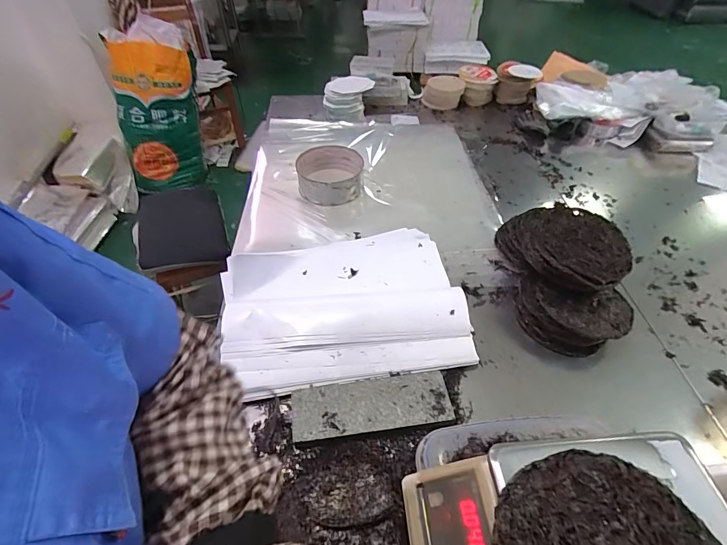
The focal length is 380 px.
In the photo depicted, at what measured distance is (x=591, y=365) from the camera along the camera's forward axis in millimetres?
802

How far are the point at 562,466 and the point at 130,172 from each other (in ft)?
7.521

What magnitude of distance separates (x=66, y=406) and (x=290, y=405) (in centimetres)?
56.3

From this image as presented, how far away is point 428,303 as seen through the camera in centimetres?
80.0

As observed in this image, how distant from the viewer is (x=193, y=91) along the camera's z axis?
2.025 m

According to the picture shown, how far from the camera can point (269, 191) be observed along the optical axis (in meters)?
1.130

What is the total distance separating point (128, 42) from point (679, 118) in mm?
2336

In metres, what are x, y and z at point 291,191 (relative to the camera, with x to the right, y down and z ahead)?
(-0.215, -0.241, 1.121)

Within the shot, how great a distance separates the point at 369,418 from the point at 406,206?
0.638 meters

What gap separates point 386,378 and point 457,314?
199mm

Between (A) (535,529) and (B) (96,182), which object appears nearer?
(A) (535,529)

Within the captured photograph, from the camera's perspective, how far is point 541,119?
1.407 m

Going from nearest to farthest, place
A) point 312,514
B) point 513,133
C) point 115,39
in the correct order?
point 312,514
point 513,133
point 115,39

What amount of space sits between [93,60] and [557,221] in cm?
222.5

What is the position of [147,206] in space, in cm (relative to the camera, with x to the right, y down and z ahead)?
(-86.9, -26.3, 151.1)

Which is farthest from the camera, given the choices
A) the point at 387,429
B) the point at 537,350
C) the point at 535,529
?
the point at 537,350

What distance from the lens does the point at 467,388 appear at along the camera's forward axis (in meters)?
0.759

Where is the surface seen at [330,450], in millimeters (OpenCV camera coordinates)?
(-59, 321, 678)

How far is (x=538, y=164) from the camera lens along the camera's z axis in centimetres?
126.7

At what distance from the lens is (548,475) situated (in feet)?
1.170

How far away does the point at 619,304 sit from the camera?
81.5 centimetres

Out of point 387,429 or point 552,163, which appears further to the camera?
point 552,163

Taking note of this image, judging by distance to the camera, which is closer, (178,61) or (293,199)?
(293,199)
